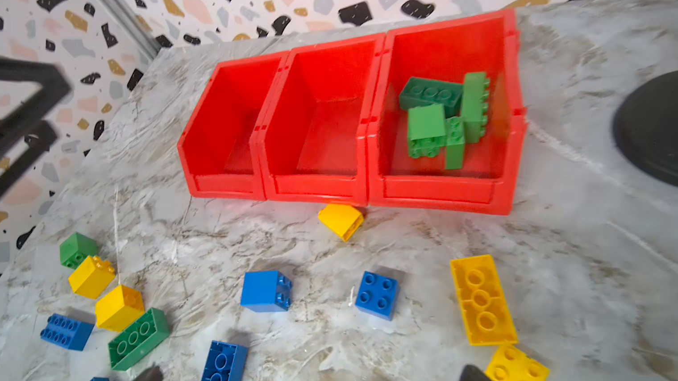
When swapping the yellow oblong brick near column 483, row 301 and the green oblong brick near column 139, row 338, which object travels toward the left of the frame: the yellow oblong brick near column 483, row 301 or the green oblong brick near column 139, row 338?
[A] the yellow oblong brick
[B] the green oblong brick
A
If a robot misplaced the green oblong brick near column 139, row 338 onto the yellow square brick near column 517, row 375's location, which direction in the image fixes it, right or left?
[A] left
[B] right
A
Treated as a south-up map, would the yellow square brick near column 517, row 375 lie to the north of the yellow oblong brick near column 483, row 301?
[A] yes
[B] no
A
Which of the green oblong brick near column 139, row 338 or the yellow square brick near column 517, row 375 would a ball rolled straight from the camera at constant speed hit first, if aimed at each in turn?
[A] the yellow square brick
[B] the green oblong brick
A
